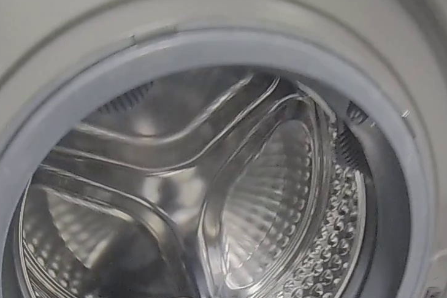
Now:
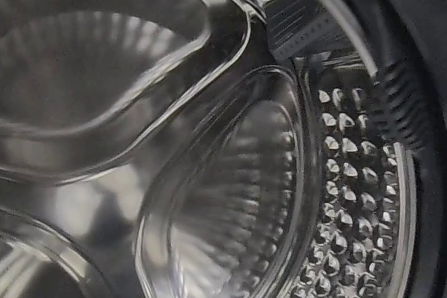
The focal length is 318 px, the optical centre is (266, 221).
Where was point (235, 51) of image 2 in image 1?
[270, 86]
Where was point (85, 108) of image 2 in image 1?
[169, 126]
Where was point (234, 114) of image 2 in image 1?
[269, 130]
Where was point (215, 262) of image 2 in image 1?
[249, 237]
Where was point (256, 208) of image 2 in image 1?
[281, 197]
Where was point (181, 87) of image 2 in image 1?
[234, 112]
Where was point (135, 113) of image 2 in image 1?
[202, 130]
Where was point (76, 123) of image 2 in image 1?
[164, 137]
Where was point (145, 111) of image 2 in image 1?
[209, 128]
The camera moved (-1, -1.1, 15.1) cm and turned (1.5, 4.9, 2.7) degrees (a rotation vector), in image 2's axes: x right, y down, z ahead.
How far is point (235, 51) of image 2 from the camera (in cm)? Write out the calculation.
Same point in image 1: (270, 86)
Lens distortion: too large to triangulate
Depth ≈ 31.2 cm
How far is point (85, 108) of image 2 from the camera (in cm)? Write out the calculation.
Same point in image 1: (169, 126)
Lens distortion: too large to triangulate
Depth ≈ 24.9 cm
